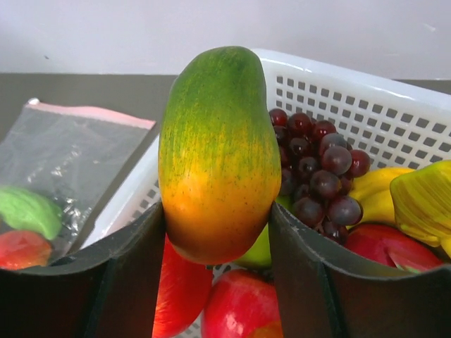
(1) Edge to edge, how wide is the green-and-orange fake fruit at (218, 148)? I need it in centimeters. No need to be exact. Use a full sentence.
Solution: Edge to edge, the green-and-orange fake fruit at (218, 148) spans 6 centimeters.
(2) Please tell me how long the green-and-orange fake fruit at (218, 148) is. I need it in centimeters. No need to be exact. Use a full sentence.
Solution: In the real world, the longest dimension of the green-and-orange fake fruit at (218, 148) is about 11 centimeters.
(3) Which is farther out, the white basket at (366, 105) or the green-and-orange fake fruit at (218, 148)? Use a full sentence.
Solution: Between the green-and-orange fake fruit at (218, 148) and the white basket at (366, 105), the one that lies farther from the camera is the white basket.
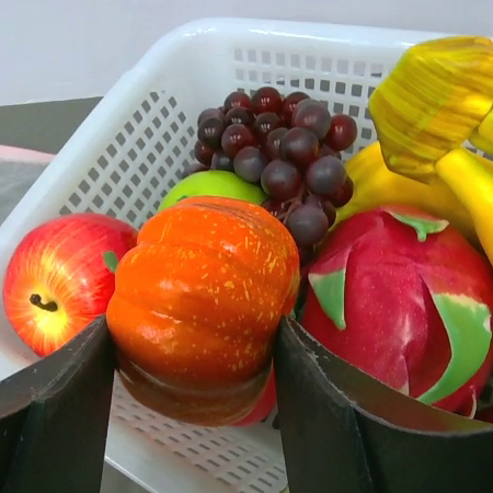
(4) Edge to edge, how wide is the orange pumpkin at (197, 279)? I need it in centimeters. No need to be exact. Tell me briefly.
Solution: Edge to edge, the orange pumpkin at (197, 279) spans 5 centimeters.
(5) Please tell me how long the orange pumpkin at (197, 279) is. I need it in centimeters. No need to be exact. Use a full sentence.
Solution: In the real world, the longest dimension of the orange pumpkin at (197, 279) is about 7 centimeters.
